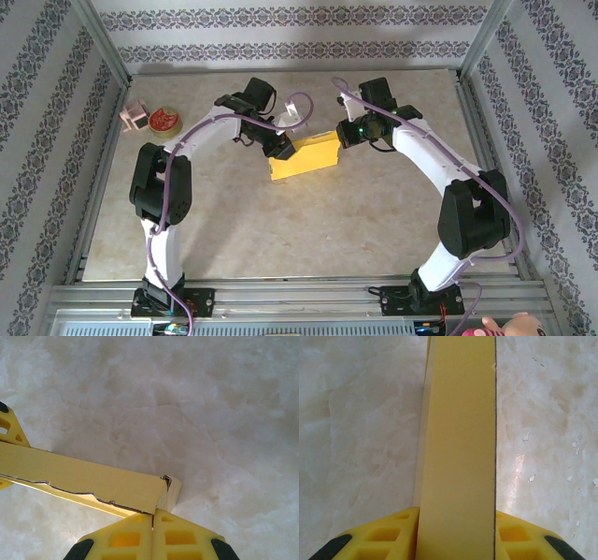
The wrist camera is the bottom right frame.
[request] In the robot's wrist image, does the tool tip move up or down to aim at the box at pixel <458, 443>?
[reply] Up.
